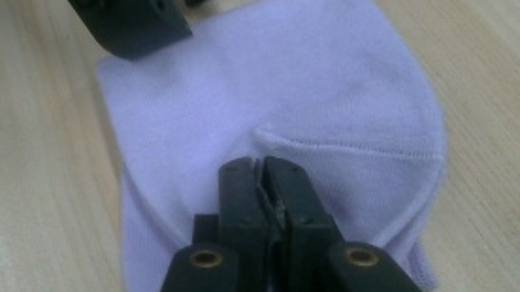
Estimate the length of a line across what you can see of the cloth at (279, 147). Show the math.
True size ≈ 7.8 cm
Opposite edges: (123, 168), (443, 127)
Size in the image = √((443 - 123)² + (168 - 127)²) = 323 px
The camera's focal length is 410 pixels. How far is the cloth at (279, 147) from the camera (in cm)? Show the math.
Distance = focal length × true size / size in the image = 410 × 7.8 / 323 = 9.9 cm
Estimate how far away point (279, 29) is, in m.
0.112
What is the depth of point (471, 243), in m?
0.114
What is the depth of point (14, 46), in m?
0.144
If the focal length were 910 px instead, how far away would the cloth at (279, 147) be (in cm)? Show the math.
Distance = focal length × true size / size in the image = 910 × 7.8 / 323 = 22.0 cm
